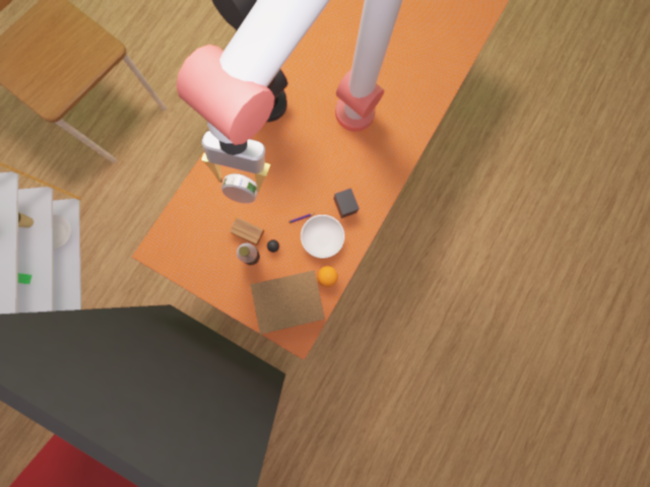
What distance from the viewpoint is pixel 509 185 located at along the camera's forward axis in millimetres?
1936

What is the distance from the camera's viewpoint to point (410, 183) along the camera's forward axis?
190.7 centimetres

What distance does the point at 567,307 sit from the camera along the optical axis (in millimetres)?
1850

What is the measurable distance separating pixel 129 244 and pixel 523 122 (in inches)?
87.94

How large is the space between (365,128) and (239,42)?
0.760m

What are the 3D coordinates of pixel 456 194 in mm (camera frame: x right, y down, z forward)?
(714, -267, 1911)

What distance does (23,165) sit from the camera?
5.931ft

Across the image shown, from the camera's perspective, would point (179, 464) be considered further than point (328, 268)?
No

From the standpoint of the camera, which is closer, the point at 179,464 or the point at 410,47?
the point at 179,464

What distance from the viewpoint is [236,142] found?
1.939 feet

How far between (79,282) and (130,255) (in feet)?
0.872

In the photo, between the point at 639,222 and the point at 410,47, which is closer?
the point at 410,47

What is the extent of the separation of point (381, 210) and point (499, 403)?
49.80 inches

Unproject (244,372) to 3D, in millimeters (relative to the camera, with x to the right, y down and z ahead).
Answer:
(-312, 500, 1360)

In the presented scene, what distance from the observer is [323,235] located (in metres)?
1.171

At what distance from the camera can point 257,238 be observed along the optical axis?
112.4 cm

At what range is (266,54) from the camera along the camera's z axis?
0.528 m
